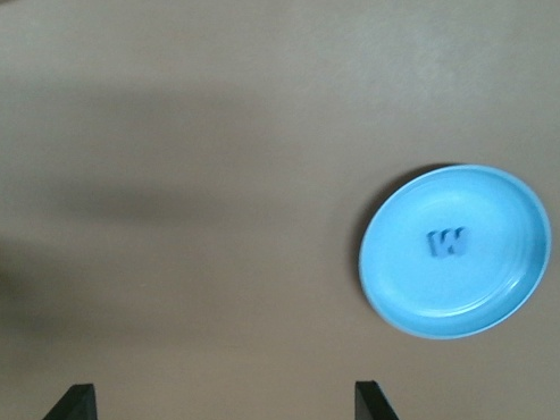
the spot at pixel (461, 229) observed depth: 18.8 in
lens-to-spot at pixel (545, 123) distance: 18.1 in
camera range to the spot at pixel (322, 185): 18.5 in
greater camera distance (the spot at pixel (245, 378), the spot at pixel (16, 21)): The spot at pixel (245, 378)
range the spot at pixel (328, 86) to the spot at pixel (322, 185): 3.9 in
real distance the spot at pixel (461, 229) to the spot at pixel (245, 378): 12.1 in
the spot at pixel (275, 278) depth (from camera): 19.6 in
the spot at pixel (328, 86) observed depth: 17.5 in
